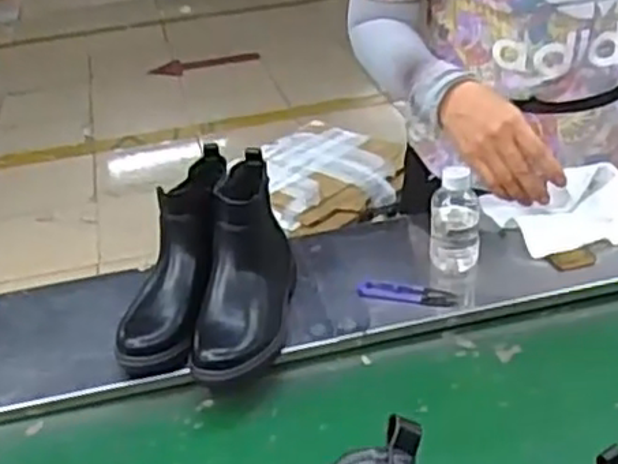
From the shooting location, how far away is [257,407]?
0.893 metres

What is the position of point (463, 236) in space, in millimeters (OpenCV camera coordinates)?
(192, 6, 1032)

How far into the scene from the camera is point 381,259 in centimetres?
112.4

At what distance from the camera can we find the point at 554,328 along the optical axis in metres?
0.971

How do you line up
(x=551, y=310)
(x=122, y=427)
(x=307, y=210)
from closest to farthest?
(x=122, y=427)
(x=551, y=310)
(x=307, y=210)

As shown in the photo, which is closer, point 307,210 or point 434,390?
point 434,390

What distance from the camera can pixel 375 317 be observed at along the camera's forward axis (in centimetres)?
99.2

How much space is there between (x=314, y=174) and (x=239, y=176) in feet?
1.691

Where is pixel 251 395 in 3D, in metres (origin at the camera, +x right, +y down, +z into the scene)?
(-0.063, 0.180, 0.910)

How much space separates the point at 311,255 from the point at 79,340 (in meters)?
0.313

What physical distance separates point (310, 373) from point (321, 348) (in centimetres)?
3.7

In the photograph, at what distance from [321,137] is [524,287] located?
2.164ft

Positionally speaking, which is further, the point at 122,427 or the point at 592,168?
the point at 592,168

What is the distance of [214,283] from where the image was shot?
93.4 cm

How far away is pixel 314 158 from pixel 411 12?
484 millimetres

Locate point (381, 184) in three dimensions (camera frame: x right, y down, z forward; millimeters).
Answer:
(128, -83, 1465)

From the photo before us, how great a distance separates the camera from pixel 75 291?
108.3 centimetres

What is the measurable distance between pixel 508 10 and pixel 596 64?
140mm

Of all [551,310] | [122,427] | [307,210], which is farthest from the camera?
[307,210]

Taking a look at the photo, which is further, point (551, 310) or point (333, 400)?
point (551, 310)

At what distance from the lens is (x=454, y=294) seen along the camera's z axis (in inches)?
41.34

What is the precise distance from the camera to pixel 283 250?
1.009 m

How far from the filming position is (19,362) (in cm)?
95.4
